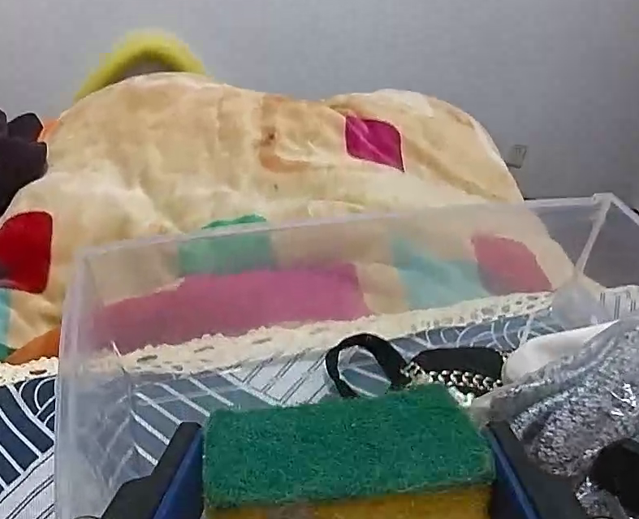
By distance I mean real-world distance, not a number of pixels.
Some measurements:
(1) If I drew a straight line from pixel (280, 289) to pixel (571, 157), how long would it be?
Solution: 193.1 centimetres
(2) How far would I have to move to get from pixel (366, 196) to pixel (114, 58) in a straight line?
Solution: 100.2 centimetres
(3) Need the farther of pixel (366, 196) and pixel (323, 12) from the camera.
Solution: pixel (323, 12)
(4) Distance of pixel (570, 310) relative to pixel (330, 231)?
Solution: 15.0 centimetres
(5) how far away is pixel (570, 310) from the camera in this shot
Solution: 24.7 centimetres
(6) Tell me the distance from the viewpoint to pixel (330, 231).
Solution: 18.8 centimetres
(7) Please identify which of pixel (114, 58) and pixel (280, 289) is nearest the camera.
Solution: pixel (280, 289)
(8) Tell me how far into the scene pixel (571, 157) sits, measured from the camera.
Solution: 178.4 centimetres
